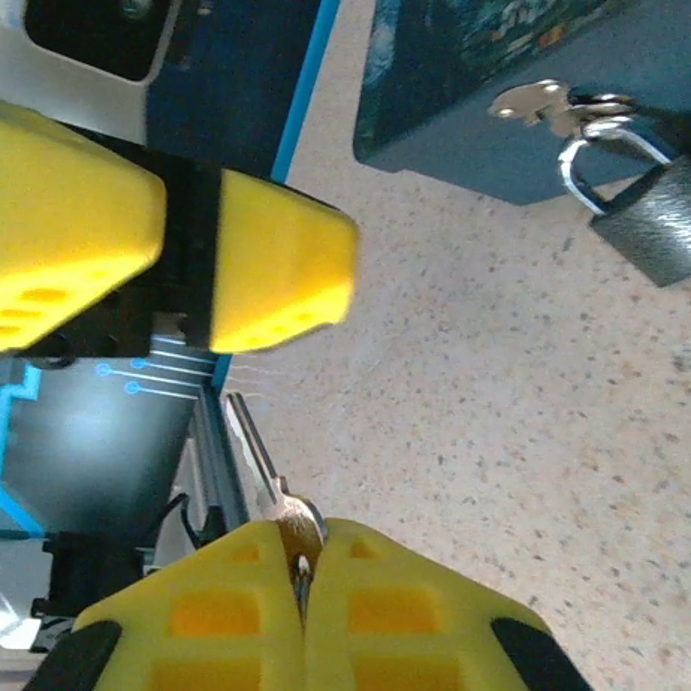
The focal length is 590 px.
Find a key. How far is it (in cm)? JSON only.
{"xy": [301, 522], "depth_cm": 8.6}
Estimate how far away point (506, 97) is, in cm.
14.7
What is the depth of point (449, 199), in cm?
29.2
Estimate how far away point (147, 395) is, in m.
0.755
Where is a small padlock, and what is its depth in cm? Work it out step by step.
Position in the image: (684, 220)
Endpoints: (615, 247), (690, 159)
Apparent span = sqrt((690 - 615)^2 + (247 - 159)^2) = 116 px
Physical span: about 2.9 cm
Distance = focal length * physical span / apparent span = 590 * 2.9 / 116 = 14.8 cm
